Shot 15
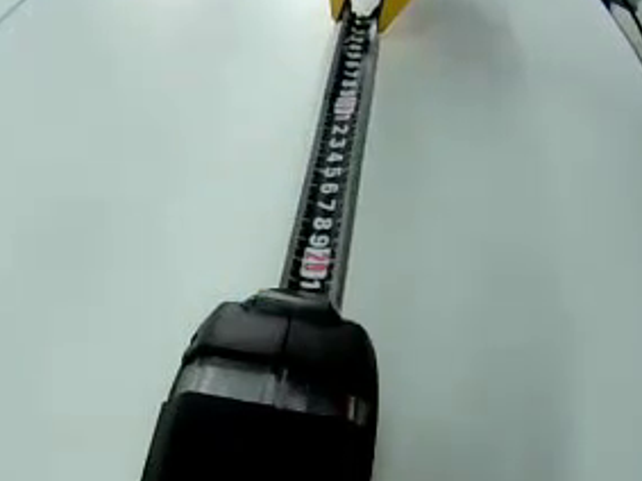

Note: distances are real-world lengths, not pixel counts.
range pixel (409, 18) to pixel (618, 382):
11.4 inches
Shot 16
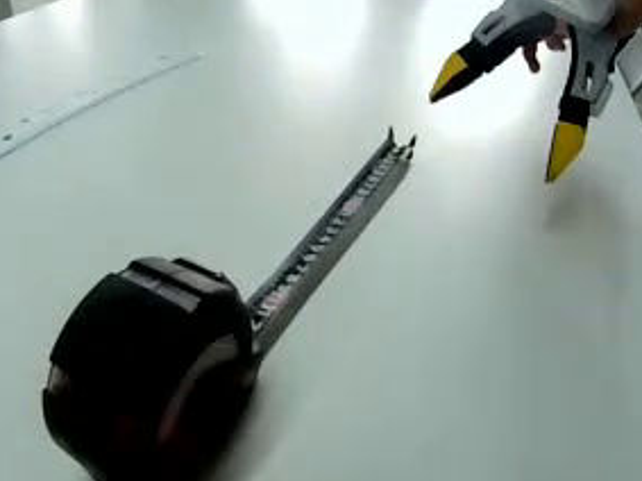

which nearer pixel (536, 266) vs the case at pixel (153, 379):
the case at pixel (153, 379)
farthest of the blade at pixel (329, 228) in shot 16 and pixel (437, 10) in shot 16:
pixel (437, 10) in shot 16
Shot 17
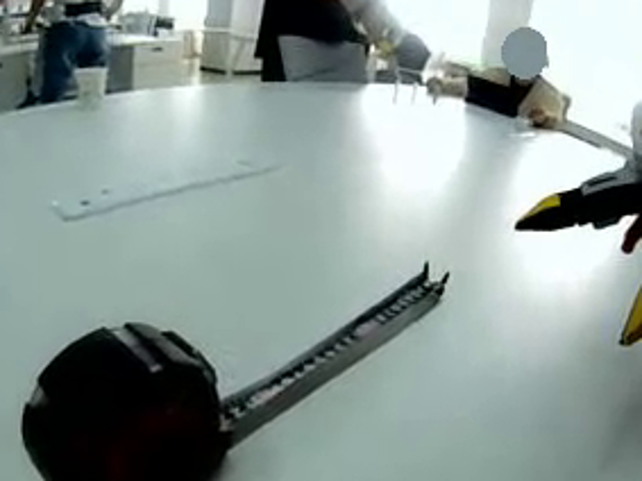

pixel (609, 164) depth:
55.8 inches
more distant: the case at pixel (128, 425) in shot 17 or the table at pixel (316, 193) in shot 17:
the table
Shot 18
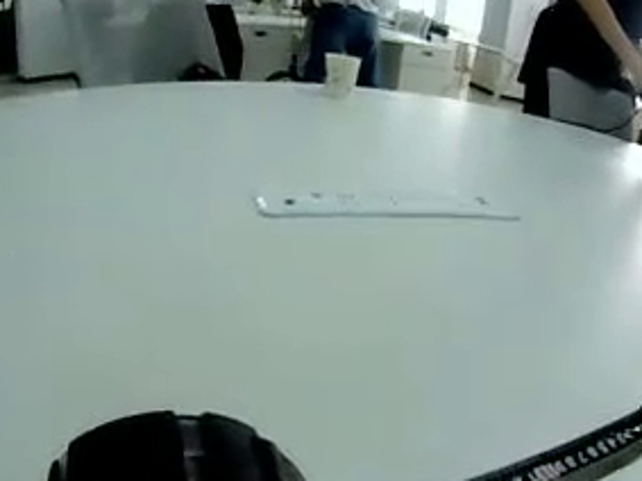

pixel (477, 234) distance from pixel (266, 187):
8.7 inches
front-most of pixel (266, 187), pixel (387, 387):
pixel (387, 387)
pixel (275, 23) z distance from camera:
118.8 inches
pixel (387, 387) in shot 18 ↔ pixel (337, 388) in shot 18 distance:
1.2 inches
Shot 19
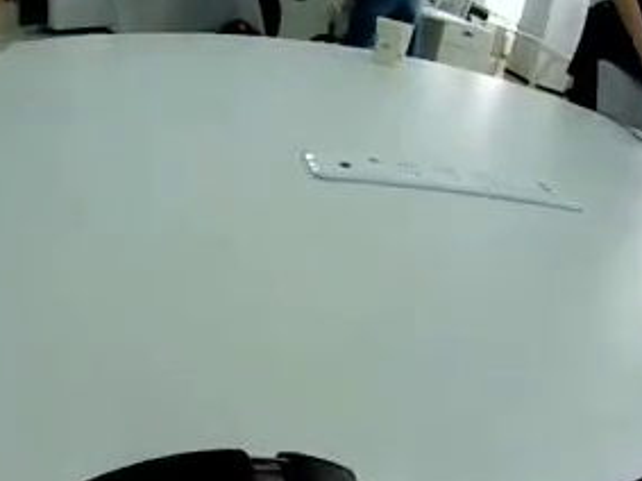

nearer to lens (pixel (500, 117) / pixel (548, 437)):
pixel (548, 437)
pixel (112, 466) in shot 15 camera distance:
5.7 inches
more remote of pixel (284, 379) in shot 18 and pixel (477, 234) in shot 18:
pixel (477, 234) in shot 18
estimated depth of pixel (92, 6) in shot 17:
94.2 inches
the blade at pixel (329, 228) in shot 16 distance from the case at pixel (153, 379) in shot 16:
7.6 inches
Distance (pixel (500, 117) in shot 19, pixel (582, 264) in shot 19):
15.9 inches
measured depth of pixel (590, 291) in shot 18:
16.0 inches
